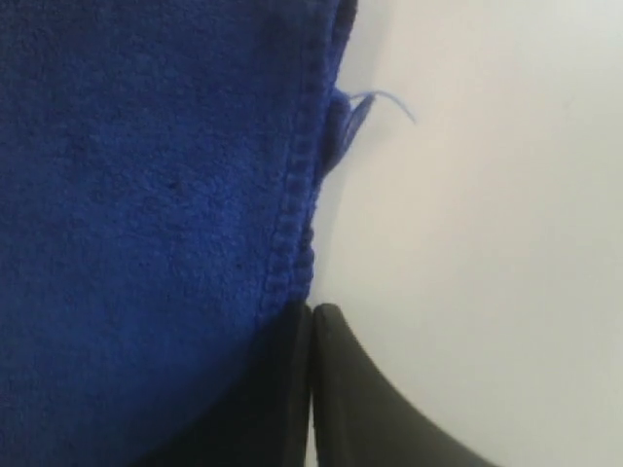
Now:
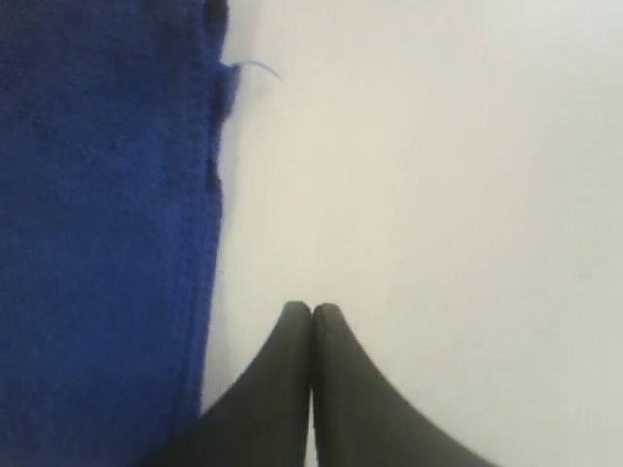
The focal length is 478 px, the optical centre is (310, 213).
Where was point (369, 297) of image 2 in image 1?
[500, 408]
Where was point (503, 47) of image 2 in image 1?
out of view
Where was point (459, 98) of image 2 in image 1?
out of view
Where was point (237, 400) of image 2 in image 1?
on the gripper
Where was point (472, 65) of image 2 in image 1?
out of view
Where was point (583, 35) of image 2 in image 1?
out of view
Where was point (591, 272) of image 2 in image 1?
out of view
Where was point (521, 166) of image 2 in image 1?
out of view
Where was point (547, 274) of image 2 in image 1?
out of view
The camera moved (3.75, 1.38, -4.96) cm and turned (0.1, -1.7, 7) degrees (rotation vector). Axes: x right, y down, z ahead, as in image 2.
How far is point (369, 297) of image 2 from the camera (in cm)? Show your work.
Same point in image 1: (500, 408)
Lens distortion: small
Without the rotation = (500, 408) rotated by (-0.1, 1.7, -7) degrees = (540, 386)
Parallax in x = 540 - 369 = 171 px
Pixels from centre = 540 - 310 = 230 px
Depth = (focal length × move right - pixels from centre × move ahead) / parallax = (478 × 3.75 - 230 × (-4.96)) / 171 = (1792.5 - (-1140.8)) / 171 = 2933.3 / 171 = 17.2 cm
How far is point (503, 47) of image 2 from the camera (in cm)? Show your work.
Same point in image 1: out of view, so can't triangulate
Depth by eye ≈ 16.5 cm
